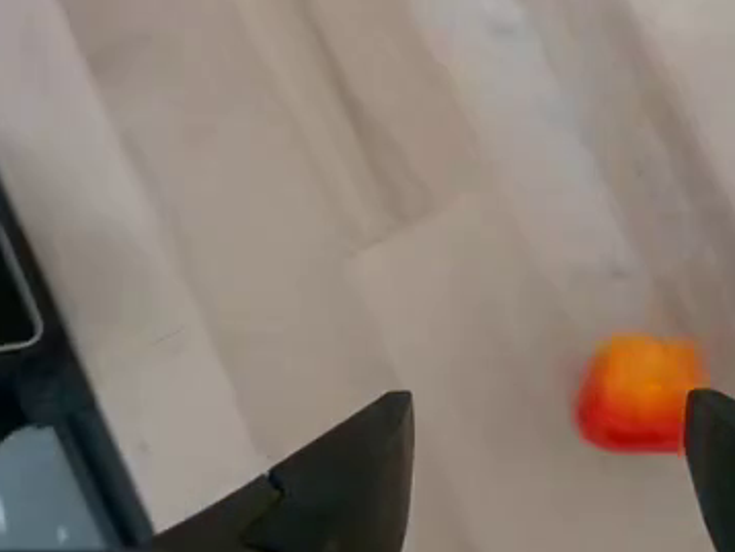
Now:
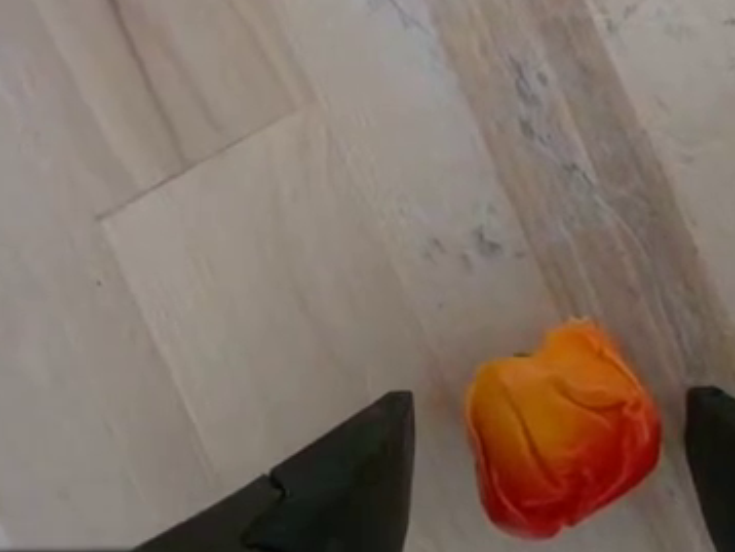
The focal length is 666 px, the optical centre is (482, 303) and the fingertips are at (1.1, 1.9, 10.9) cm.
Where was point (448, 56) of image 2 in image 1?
[588, 144]
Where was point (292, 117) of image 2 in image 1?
[480, 189]
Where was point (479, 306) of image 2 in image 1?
[608, 309]
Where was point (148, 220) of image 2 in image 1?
[377, 260]
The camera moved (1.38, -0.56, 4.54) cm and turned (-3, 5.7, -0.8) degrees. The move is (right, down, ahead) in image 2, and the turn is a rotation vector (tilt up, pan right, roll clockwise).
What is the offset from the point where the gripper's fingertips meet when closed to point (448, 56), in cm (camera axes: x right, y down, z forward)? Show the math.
Same point in image 1: (588, 144)
Lens distortion: small
With the camera's turn undone = (588, 144) rotated by (3, -5.7, 0.8) degrees = (524, 110)
Parallax in x = 524 - 448 = 76 px
Pixels from centre = 524 - 482 = 42 px
Depth = (focal length * move right - pixels from centre * move ahead) / parallax = (666 * 1.38 - 42 * 4.54) / 76 = (919.08 - 190.68) / 76 = 728.4 / 76 = 9.6 cm
Right of the camera = (x - centre x) * depth / focal length = (448 - 482) * 9.6 / 666 = -0.5 cm
Down from the camera = (y - centre y) * depth / focal length = (56 - 303) * 9.6 / 666 = -3.6 cm
Offset = (right, down, depth) - fingertips = (-0.5, -3.6, 9.6) - (1.1, 1.9, 10.9) = (-1.6, -5.5, -1.3) cm
Between the fingers? no
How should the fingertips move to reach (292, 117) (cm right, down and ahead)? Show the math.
Same point in image 1: (480, 189)
Lens distortion: small
With the camera's turn undone = (480, 189) rotated by (3, -5.7, 0.8) degrees = (415, 152)
Parallax in x = 415 - 292 = 123 px
Pixels from centre = 415 - 482 = -67 px
Depth = (focal length * move right - pixels from centre * move ahead) / parallax = (666 * 1.38 - (-67) * 4.54) / 123 = (919.08 - (-304.18)) / 123 = 1223.26 / 123 = 9.9 cm
Right of the camera = (x - centre x) * depth / focal length = (292 - 482) * 9.9 / 666 = -2.8 cm
Down from the camera = (y - centre y) * depth / focal length = (117 - 303) * 9.9 / 666 = -2.8 cm
Offset = (right, down, depth) - fingertips = (-2.8, -2.8, 9.9) - (1.1, 1.9, 10.9) = (-3.9, -4.7, -1.0) cm
Between the fingers? no
